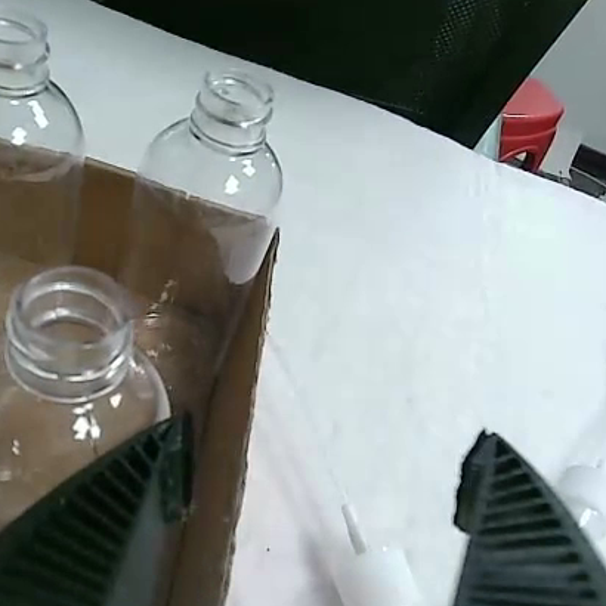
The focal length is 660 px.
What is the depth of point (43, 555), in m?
0.09
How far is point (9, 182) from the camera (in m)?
0.17
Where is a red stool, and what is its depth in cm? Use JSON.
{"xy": [534, 113], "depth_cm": 121.0}
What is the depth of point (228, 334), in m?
0.22
